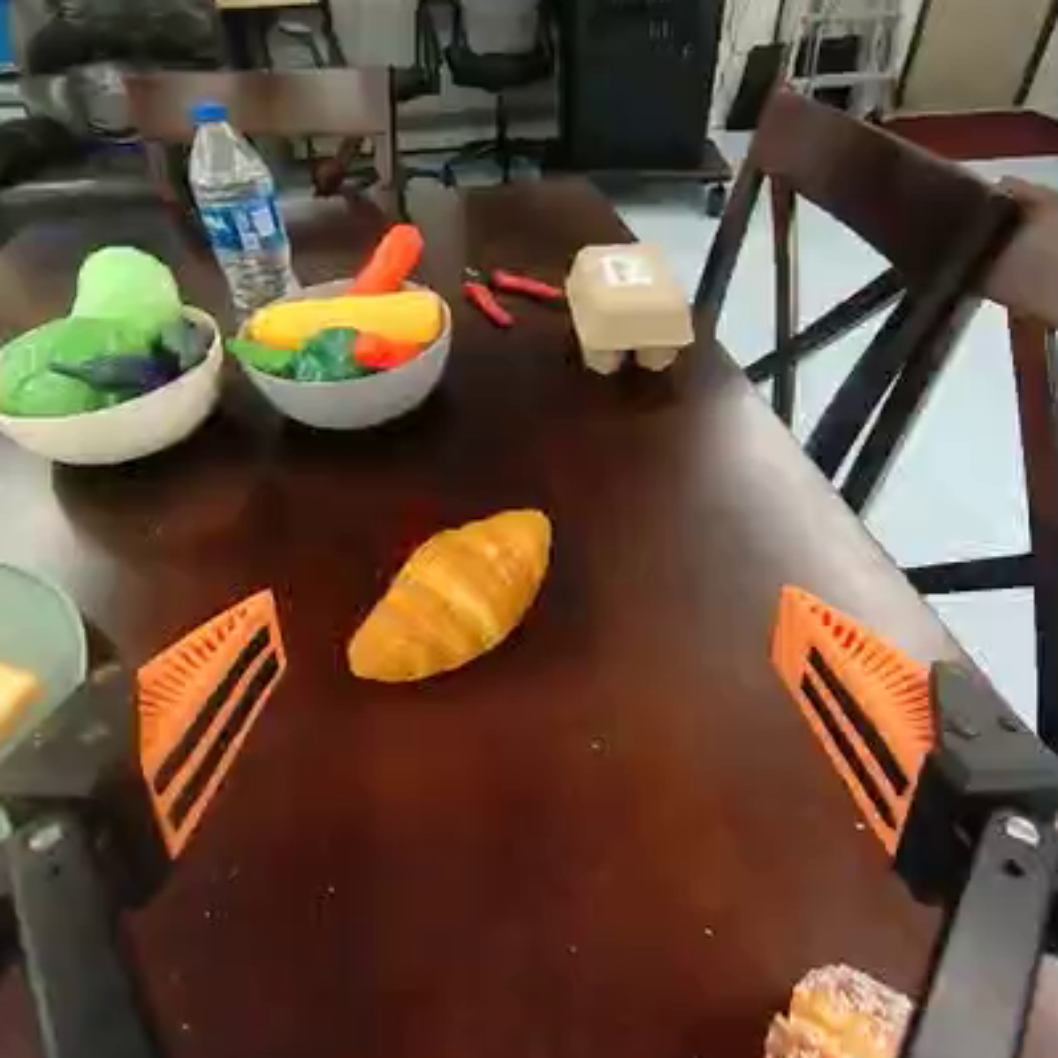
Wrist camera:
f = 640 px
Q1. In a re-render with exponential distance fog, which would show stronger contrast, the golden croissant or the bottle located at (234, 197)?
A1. The golden croissant.

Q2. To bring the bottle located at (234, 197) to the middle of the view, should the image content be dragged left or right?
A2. Right.

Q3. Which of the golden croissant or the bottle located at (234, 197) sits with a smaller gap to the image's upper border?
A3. The bottle.

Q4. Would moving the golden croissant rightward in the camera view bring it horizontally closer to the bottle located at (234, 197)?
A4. No.

